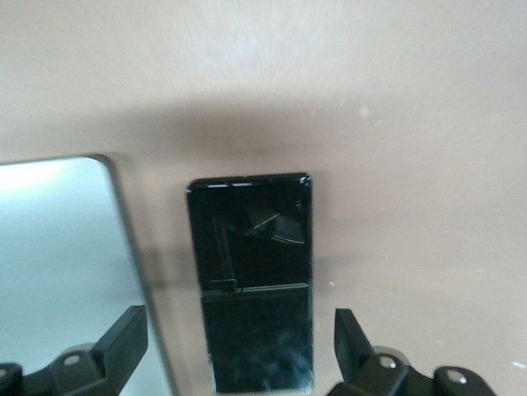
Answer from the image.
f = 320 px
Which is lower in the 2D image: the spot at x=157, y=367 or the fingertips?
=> The spot at x=157, y=367.
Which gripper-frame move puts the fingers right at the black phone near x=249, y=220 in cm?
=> Right: 0.2 centimeters, then up: 4.6 centimeters, then forward: 1.9 centimeters.
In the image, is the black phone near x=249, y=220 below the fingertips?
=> No.
